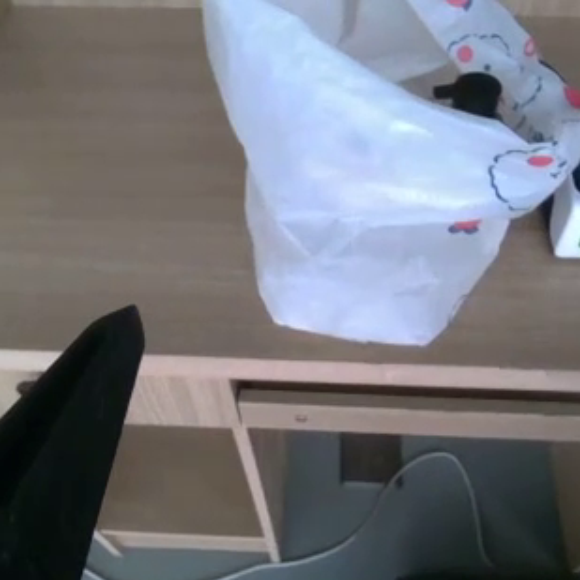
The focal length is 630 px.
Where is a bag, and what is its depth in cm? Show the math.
Position in the image: (357, 169)
Opposite edges: (248, 172), (569, 172)
Apparent size = 569 - 248 = 321 px
Real size ≈ 18.5 cm
Depth = focal length * real size / apparent size = 630 * 18.5 / 321 = 36.3 cm
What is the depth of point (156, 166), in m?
0.559
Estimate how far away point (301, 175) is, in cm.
34.8
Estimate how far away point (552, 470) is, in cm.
113.2
